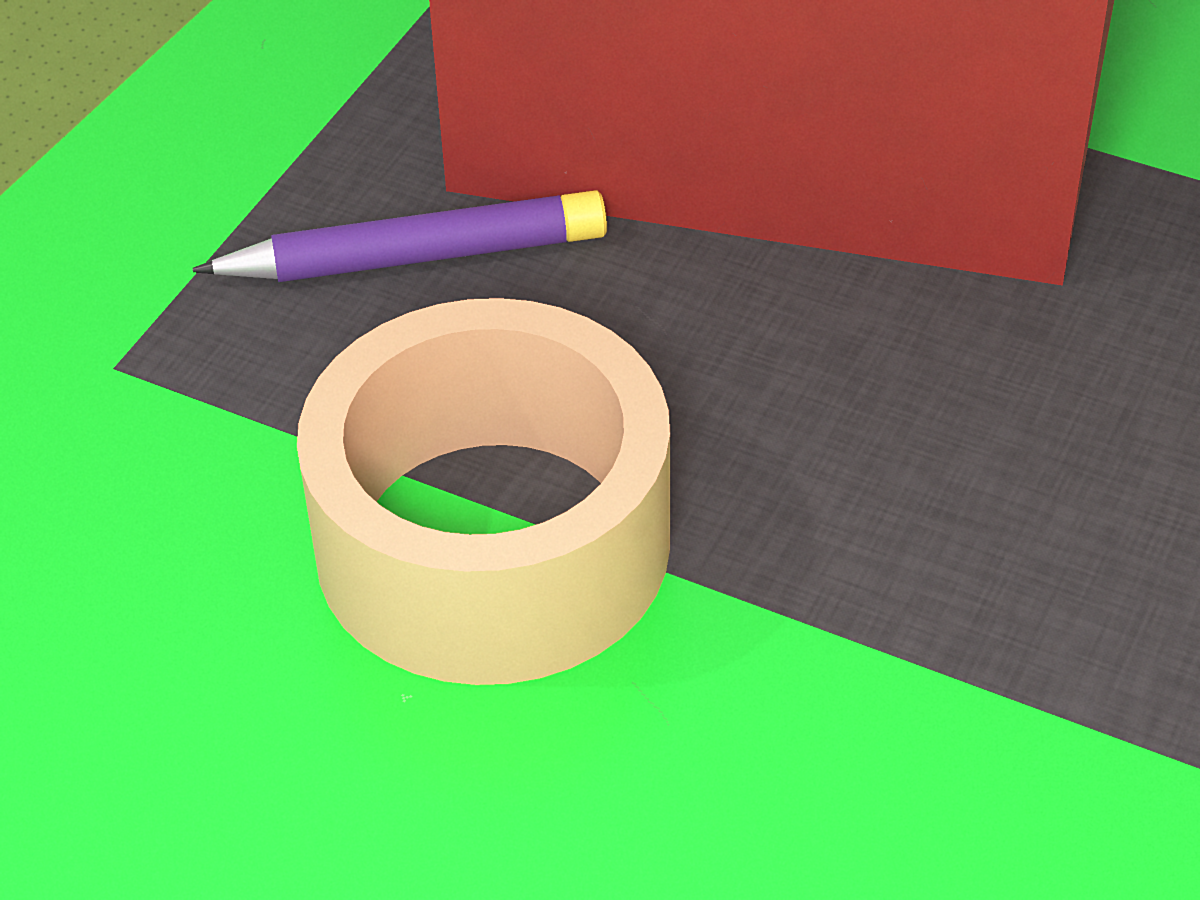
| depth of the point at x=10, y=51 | 2179 mm |
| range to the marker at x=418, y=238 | 777 mm |
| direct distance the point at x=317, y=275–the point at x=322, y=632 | 139 mm |
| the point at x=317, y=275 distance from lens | 779 mm |
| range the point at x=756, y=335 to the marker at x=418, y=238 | 110 mm |
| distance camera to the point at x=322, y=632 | 688 mm |
